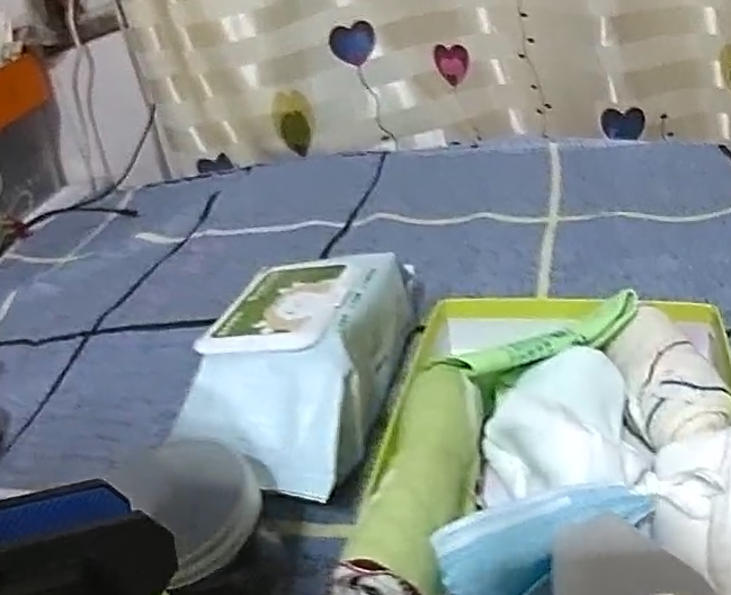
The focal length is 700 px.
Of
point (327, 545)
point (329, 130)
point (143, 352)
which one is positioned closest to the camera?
point (327, 545)

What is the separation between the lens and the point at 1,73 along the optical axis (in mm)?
795

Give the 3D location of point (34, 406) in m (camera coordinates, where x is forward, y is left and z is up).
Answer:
(0.453, 0.239, -0.065)

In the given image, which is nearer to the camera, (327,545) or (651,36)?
(327,545)

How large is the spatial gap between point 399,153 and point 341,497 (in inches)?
17.76

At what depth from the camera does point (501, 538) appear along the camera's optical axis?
0.221 meters

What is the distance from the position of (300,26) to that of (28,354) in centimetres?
41.6

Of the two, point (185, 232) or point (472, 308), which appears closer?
point (472, 308)

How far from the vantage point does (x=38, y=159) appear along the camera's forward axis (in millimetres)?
929

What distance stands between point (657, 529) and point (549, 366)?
8.3 cm

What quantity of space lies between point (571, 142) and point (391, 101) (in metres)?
0.191

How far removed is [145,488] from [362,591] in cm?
10.4

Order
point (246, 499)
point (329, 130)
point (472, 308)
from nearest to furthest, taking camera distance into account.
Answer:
point (246, 499) < point (472, 308) < point (329, 130)

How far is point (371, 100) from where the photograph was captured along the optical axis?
2.327 ft

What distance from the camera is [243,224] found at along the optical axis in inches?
24.63

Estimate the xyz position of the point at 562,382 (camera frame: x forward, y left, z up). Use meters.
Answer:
(0.278, -0.081, -0.034)

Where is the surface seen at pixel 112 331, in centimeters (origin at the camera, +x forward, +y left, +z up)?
(50.7, 19.4, -1.9)

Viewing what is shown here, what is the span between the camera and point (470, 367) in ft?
0.940

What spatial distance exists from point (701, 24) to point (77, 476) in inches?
27.02

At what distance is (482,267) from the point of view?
18.58 inches

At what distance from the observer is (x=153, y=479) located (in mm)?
273

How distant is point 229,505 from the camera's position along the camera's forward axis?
250 mm

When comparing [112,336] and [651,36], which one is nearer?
[112,336]
